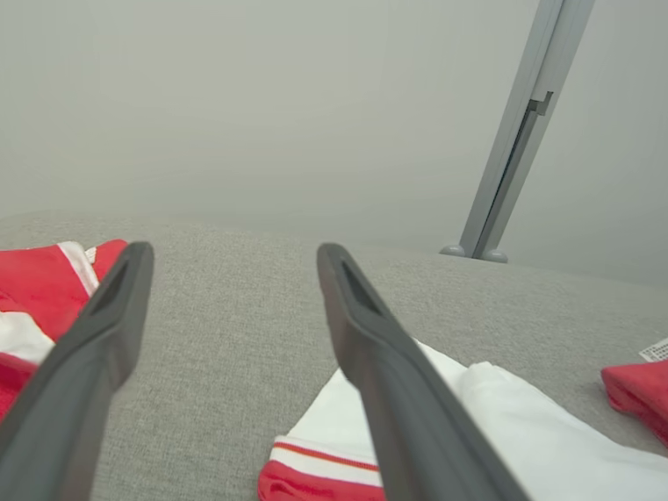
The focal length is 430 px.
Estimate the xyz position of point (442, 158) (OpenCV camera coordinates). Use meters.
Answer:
(0.166, -0.143, 0.705)

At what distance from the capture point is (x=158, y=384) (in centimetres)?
24.2

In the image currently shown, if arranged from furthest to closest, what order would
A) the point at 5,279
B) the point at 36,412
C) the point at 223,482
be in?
the point at 5,279 → the point at 223,482 → the point at 36,412

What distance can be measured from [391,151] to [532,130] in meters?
0.204

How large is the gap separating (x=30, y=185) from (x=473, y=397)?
80.5cm

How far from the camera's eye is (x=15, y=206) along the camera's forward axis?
72.9 cm

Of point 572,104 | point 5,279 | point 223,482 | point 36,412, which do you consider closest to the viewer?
point 36,412

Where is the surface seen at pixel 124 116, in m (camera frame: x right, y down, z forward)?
(-0.343, -0.222, 0.654)

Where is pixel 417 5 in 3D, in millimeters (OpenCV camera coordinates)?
(114, -334, 600)

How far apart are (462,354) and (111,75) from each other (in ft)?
2.090

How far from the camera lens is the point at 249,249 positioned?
16.10 inches

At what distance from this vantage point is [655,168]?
724 millimetres

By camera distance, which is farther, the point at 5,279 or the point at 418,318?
the point at 418,318

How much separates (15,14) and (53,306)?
620 millimetres

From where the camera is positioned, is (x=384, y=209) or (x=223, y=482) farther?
(x=384, y=209)

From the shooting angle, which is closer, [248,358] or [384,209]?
[248,358]

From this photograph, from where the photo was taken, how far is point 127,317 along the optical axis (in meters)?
0.077

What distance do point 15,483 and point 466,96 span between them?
0.702 m

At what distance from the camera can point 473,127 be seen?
683mm

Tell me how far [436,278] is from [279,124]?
0.381 meters

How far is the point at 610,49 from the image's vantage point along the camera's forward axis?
0.640 m

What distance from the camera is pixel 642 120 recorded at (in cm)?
68.9

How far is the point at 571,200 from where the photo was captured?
2.458ft
